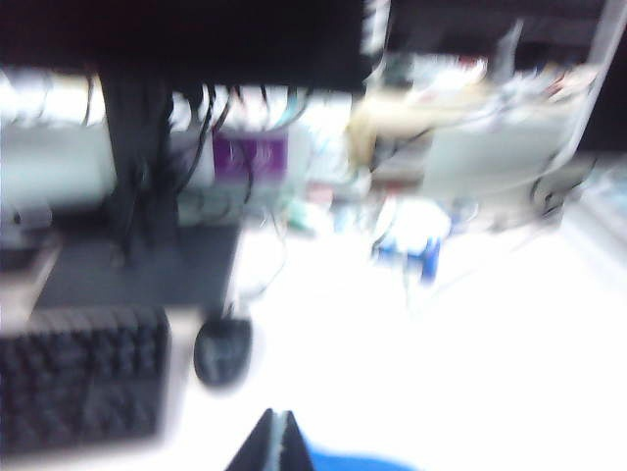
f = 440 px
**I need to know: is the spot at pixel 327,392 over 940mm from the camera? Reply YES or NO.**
NO

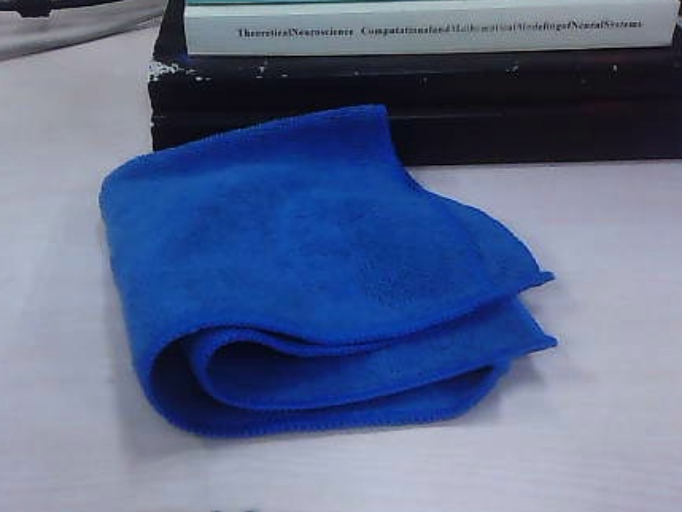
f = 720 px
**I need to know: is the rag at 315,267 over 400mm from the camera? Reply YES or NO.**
NO

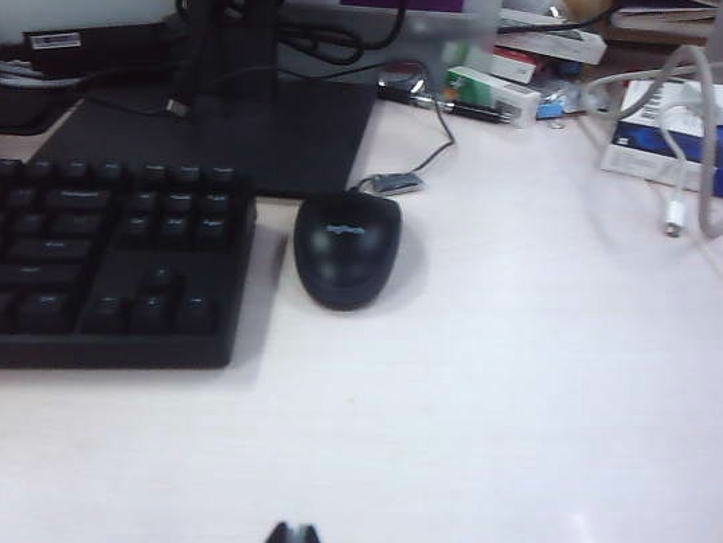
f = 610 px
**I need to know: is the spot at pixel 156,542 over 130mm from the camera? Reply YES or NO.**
YES

